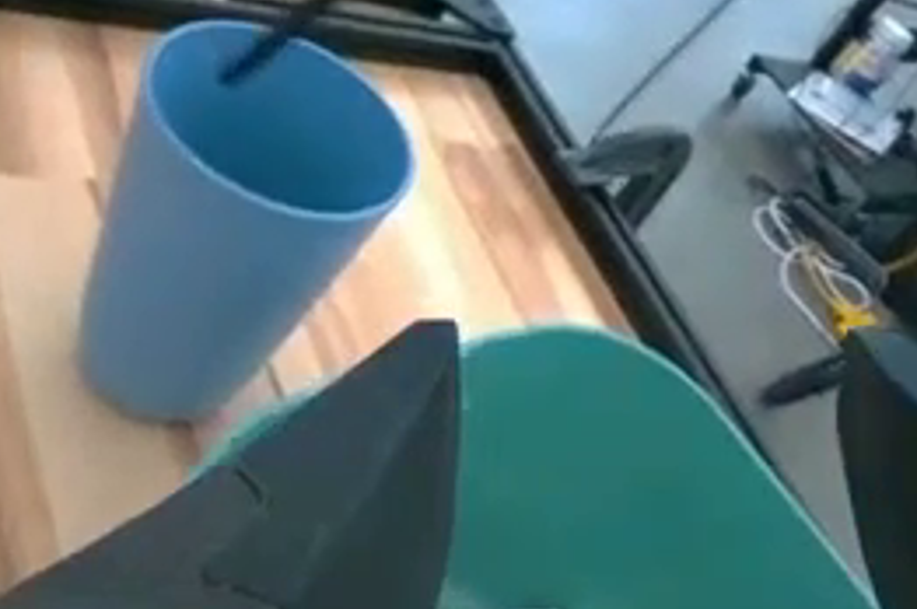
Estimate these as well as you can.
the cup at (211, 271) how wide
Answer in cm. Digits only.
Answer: 7.1
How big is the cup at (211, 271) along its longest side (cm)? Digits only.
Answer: 13.1
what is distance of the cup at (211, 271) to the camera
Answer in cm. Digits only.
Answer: 33.2
